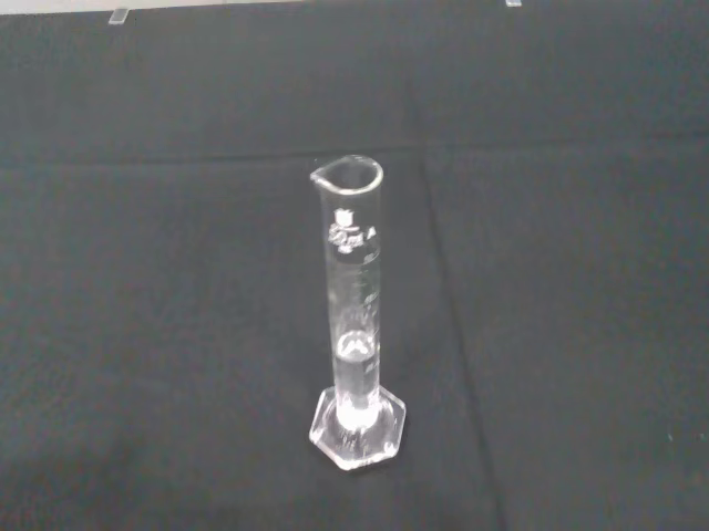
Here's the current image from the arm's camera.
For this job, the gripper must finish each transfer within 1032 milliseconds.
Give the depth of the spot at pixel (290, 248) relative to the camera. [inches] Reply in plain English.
That's 21.7 in.
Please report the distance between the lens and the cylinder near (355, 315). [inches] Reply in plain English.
Roughly 13.6 in from the viewpoint.
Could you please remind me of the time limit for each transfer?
1032 milliseconds
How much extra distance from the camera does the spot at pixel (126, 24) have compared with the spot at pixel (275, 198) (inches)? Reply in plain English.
Just about 9.8 in.
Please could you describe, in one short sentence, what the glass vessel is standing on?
It is standing on a spread-out cloth with visible creases.
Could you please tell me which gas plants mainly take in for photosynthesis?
Carbon dioxide
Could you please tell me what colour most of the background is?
Very dark grey or black
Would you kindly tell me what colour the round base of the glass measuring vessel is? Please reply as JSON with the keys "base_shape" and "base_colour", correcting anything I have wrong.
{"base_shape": "hexagonal, not round", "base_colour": "clear, colourless"}
